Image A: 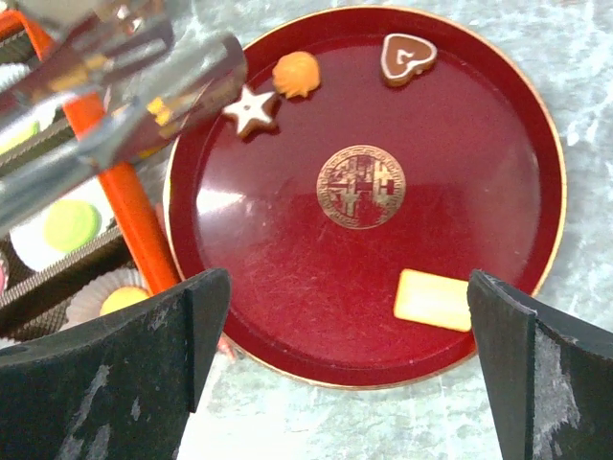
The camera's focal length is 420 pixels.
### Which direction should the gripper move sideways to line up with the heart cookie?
right

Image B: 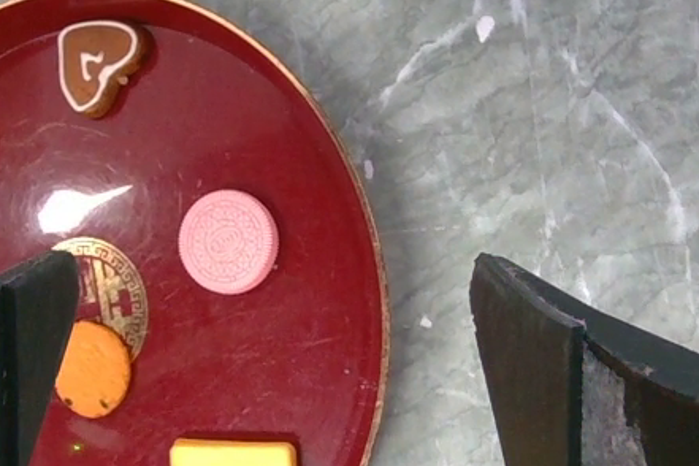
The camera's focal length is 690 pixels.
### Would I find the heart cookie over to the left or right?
left

